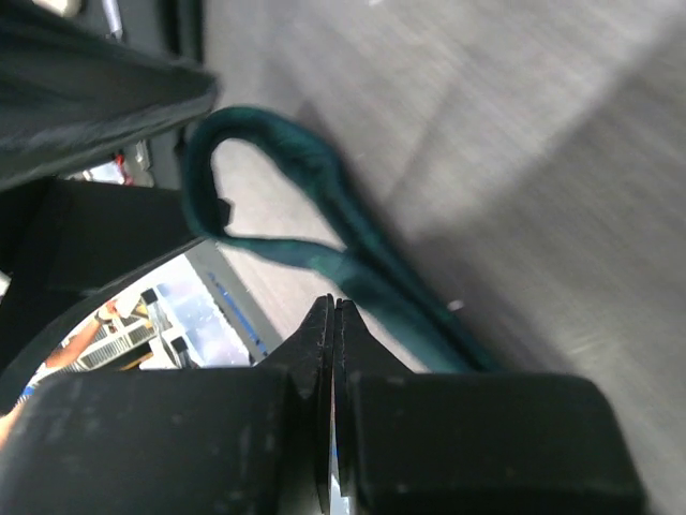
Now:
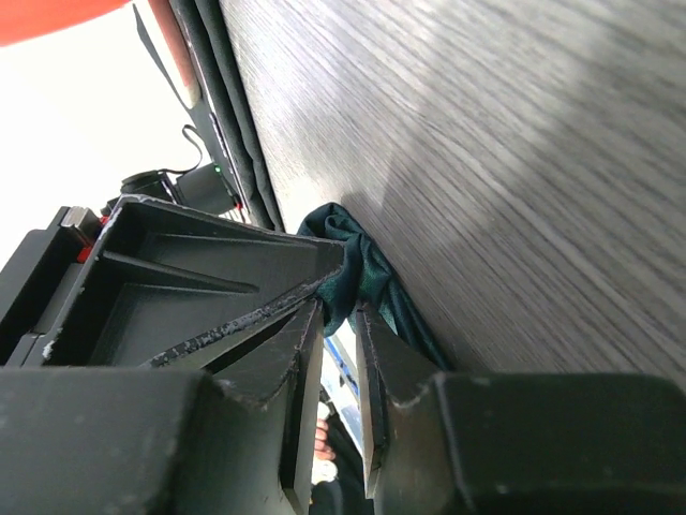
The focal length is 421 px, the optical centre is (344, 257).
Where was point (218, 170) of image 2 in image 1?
hidden
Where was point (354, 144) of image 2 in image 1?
[451, 84]
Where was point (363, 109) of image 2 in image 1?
[506, 40]
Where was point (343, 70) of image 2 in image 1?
out of view
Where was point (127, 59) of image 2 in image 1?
out of view
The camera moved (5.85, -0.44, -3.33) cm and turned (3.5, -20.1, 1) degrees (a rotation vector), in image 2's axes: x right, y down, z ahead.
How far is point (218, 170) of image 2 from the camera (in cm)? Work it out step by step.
Match in image 1: hidden, so can't triangulate
Depth by eye ≈ 49.5 cm
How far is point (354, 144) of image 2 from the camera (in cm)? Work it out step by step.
Match in image 1: (451, 84)
Lens distortion: small
With the camera's turn undone = (451, 84) rotated by (-3.5, 20.1, -1) degrees = (623, 84)
Shift in x = 623 - 354 = 269 px
Pixels from centre = 623 - 344 = 279 px
Depth = (focal length * move right - pixels from centre * move ahead) / shift = (421 * 5.85 - 279 * (-3.33)) / 269 = (2462.85 - (-929.07)) / 269 = 3391.92 / 269 = 12.6 cm
